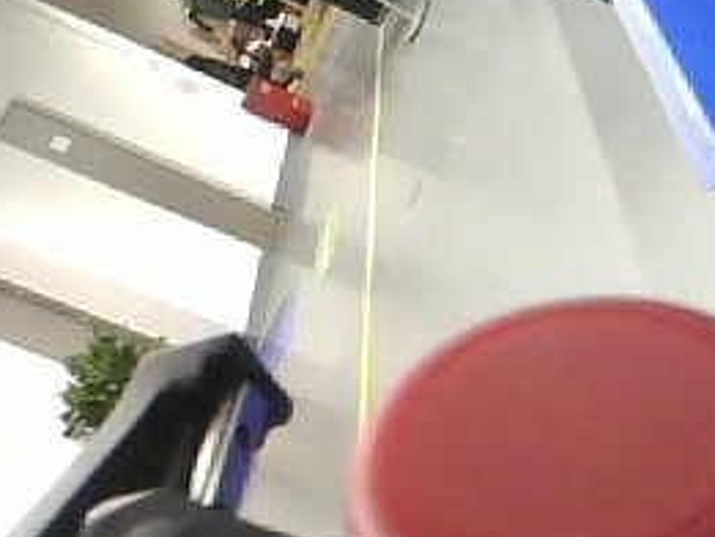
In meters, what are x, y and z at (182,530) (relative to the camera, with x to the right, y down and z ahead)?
(-0.014, 0.021, 0.111)

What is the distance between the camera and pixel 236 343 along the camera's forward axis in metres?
0.248

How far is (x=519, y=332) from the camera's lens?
11.2 centimetres

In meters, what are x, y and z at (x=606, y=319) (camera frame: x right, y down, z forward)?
(0.021, 0.004, 0.111)

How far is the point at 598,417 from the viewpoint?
0.339ft

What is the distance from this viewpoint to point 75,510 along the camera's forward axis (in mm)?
220

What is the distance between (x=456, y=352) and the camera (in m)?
0.112

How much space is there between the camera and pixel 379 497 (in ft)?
0.338

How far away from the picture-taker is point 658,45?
49.7cm

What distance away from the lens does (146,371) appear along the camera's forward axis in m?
0.251

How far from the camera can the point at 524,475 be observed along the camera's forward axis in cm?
10.1

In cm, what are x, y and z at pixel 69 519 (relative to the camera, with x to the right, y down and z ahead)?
(-4.5, 4.0, 21.9)
